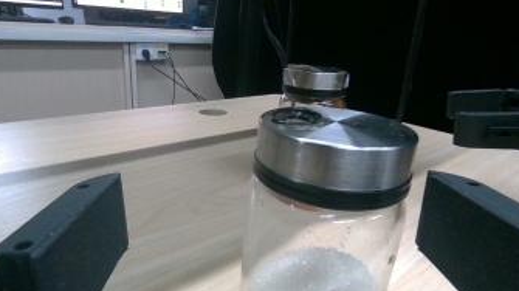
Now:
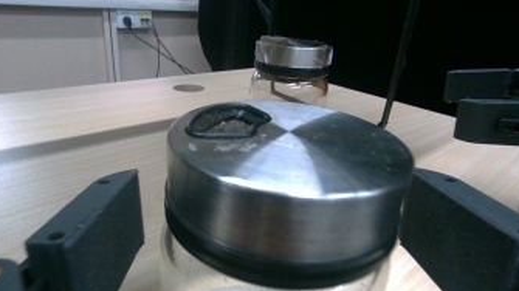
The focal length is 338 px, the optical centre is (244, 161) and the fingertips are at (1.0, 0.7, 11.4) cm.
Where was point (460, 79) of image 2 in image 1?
[459, 99]
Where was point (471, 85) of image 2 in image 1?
[469, 104]
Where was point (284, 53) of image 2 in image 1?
[309, 77]
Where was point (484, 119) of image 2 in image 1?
[476, 128]
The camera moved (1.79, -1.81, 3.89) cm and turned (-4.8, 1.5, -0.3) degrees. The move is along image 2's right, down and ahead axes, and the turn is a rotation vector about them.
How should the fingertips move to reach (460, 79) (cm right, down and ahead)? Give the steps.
Match in image 1: (459, 99)
Lens distortion: small
With the camera's turn undone = (459, 99) rotated by (4.8, -1.5, 0.3) degrees = (451, 72)
Shift in x = 451 - 460 = -9 px, too small to triangulate
Estimated depth ≈ 27.1 cm
Right of the camera ≈ 17.6 cm
Down from the camera ≈ -6.7 cm
From the fingertips = (right, down, depth) - fingertips = (17.6, -6.7, 27.1) - (1.0, 0.7, 11.4) = (16.6, -7.4, 15.7) cm
Is that point where the fingertips would close? no
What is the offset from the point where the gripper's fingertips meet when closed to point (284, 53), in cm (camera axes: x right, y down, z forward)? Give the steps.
Match in image 1: (309, 77)
Lens distortion: small
With the camera's turn undone = (309, 77) rotated by (4.8, -1.5, 0.3) degrees = (302, 47)
Shift in x = 302 - 284 = 18 px
Pixels from centre = 302 - 244 = 58 px
Depth = (focal length · move right - pixels from centre · move ahead) / shift = (338 · 1.79 - 58 · 3.89) / 18 = (605.02 - 225.62) / 18 = 379.4 / 18 = 21.1 cm
Right of the camera = (x - centre x) · depth / focal length = (284 - 244) · 21.1 / 338 = 2.5 cm
Down from the camera = (y - centre y) · depth / focal length = (53 - 161) · 21.1 / 338 = -6.7 cm
From the fingertips = (right, down, depth) - fingertips = (2.5, -6.7, 21.1) - (1.0, 0.7, 11.4) = (1.5, -7.4, 9.7) cm
Is that point where the fingertips would close? no
